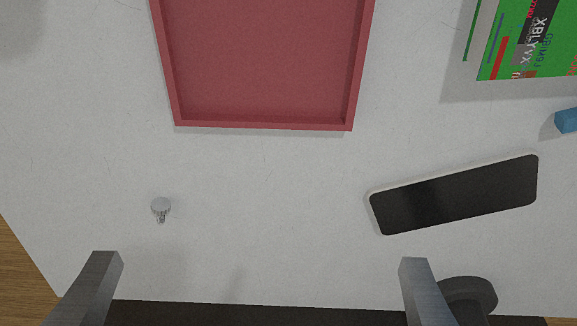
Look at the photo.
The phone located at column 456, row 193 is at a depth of 36.1 cm.
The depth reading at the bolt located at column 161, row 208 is 36.9 cm.
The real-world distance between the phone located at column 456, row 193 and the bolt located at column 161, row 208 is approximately 28.3 cm.
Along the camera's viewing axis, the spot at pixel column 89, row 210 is 39.5 cm out.
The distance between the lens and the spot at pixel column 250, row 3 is 24.9 cm.
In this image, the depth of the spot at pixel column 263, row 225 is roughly 40.9 cm.
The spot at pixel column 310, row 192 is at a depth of 37.4 cm.
